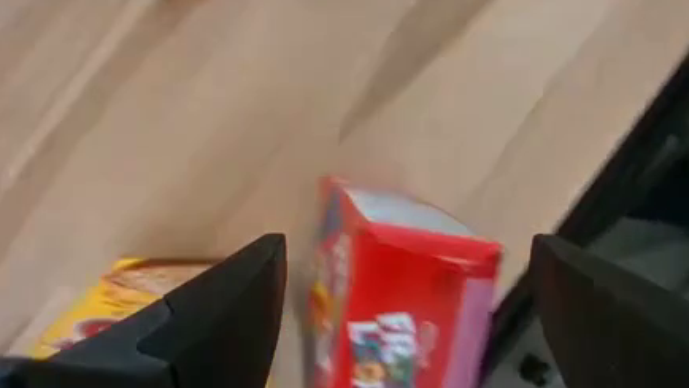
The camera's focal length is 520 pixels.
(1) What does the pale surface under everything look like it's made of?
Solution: Light-coloured wood
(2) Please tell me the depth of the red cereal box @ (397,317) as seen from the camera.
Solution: 13.8 centimetres
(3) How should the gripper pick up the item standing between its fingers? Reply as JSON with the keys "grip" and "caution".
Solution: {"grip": "close gently on two opposite sides", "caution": "squeezing too hard could crush it"}
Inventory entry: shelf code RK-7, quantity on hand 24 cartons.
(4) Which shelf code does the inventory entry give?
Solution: RK-7
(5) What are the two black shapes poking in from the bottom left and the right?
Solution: The gripper's fingers
